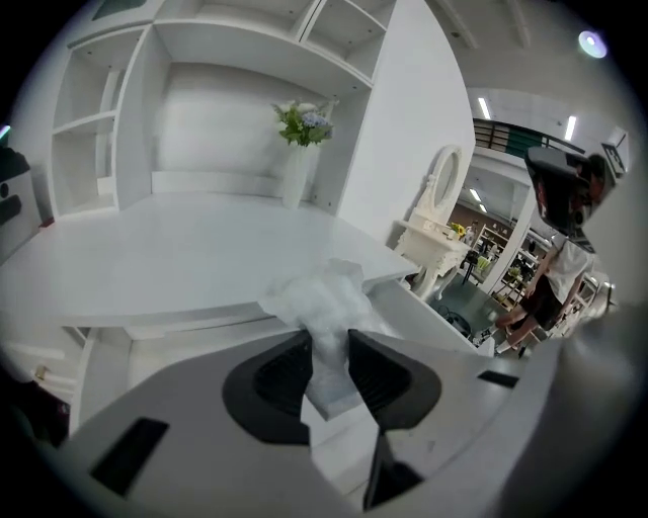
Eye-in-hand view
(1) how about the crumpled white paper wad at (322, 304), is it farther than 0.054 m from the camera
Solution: yes
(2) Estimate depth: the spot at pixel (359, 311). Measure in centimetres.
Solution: 10.8 cm
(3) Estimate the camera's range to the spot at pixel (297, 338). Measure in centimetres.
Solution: 8.4 cm
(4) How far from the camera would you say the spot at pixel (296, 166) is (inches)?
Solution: 17.4 in
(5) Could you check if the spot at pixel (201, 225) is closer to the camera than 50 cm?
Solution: yes
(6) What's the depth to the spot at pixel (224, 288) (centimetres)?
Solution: 13.7 cm
